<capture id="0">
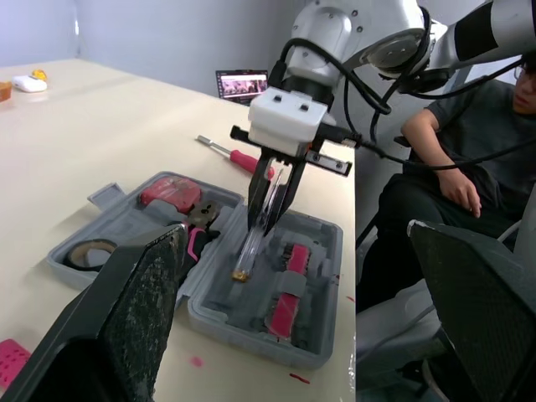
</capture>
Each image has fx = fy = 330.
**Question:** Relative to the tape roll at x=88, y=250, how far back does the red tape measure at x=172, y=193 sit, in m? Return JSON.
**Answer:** {"result_m": 0.097}

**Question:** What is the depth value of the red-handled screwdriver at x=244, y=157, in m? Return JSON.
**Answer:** {"result_m": 0.521}

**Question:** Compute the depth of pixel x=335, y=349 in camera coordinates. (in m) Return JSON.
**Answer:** {"result_m": 0.271}

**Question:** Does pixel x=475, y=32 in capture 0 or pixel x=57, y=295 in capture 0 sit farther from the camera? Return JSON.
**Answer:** {"result": "pixel x=475, y=32 in capture 0"}

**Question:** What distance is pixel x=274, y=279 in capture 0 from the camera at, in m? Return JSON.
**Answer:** {"result_m": 0.312}

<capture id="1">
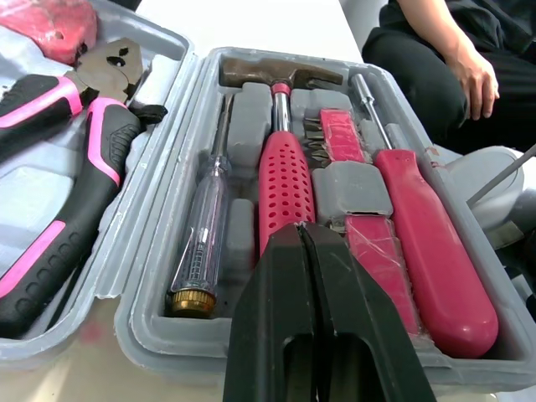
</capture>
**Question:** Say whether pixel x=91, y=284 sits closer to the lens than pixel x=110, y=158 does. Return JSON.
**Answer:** {"result": true}

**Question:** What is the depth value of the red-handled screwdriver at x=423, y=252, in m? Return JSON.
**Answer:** {"result_m": 0.112}

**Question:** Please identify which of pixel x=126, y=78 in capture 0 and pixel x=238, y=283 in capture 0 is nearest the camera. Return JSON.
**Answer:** {"result": "pixel x=238, y=283 in capture 0"}

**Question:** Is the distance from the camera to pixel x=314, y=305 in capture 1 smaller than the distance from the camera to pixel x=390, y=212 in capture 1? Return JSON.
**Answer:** {"result": true}

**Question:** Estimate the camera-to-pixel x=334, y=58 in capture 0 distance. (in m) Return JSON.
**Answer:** {"result_m": 0.258}

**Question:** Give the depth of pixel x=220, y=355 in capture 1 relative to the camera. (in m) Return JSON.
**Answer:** {"result_m": 0.085}

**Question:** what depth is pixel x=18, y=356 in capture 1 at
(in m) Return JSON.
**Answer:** {"result_m": 0.081}

